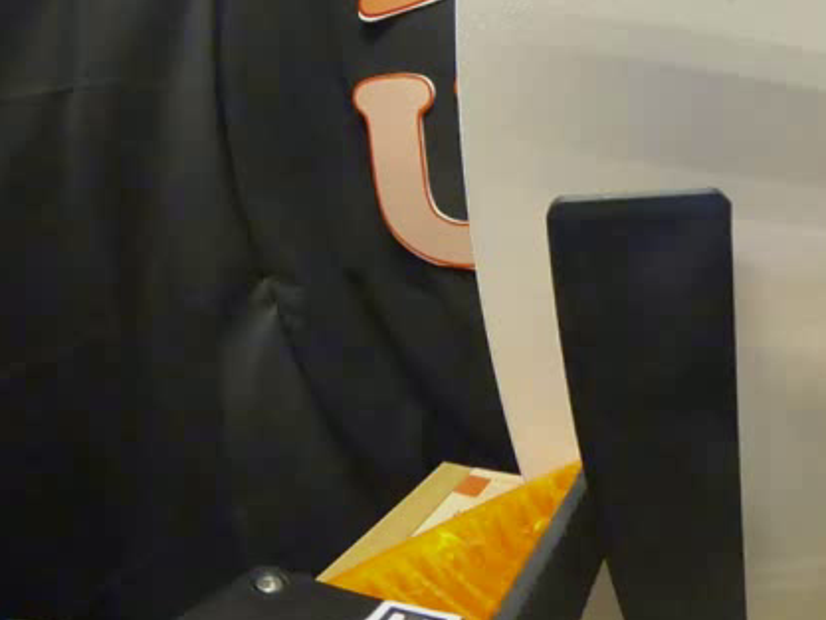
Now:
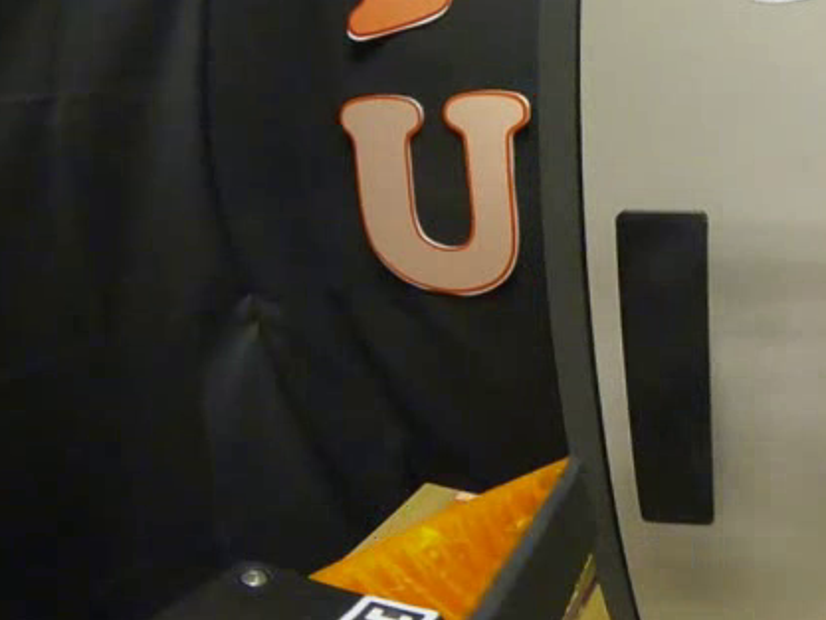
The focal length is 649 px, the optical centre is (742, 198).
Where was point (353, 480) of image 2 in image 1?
[370, 459]
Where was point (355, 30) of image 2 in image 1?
[365, 11]
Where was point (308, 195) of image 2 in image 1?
[324, 176]
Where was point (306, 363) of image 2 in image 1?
[326, 344]
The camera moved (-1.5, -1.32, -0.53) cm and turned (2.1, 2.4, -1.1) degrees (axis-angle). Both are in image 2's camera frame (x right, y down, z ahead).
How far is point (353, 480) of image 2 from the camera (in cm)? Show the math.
In image 1: (370, 459)
Lens distortion: too large to triangulate
Estimated depth ≈ 81.1 cm
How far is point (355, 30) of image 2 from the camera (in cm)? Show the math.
In image 1: (365, 11)
Lens distortion: too large to triangulate
Estimated depth ≈ 75.3 cm
